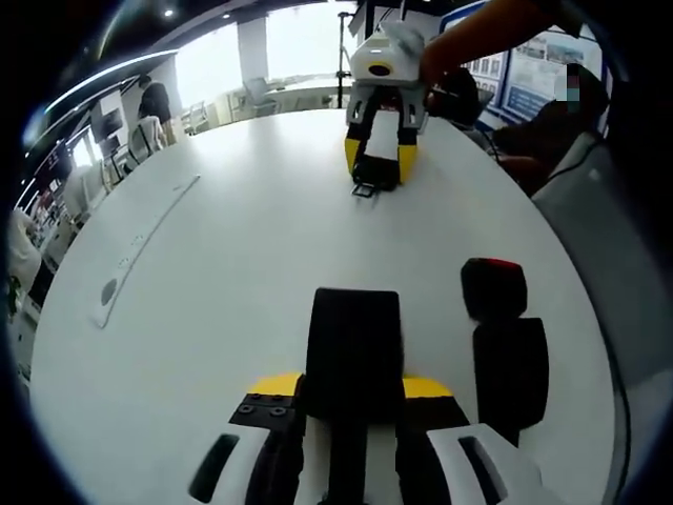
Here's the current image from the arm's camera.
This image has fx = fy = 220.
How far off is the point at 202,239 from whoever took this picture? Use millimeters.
Approx. 203 mm
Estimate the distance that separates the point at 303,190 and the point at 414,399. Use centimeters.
Approx. 23.8 cm
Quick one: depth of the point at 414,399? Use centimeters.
Approx. 7.7 cm
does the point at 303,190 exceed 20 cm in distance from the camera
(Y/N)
Y
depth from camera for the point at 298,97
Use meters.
Approx. 1.476 m
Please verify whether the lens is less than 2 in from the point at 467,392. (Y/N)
N
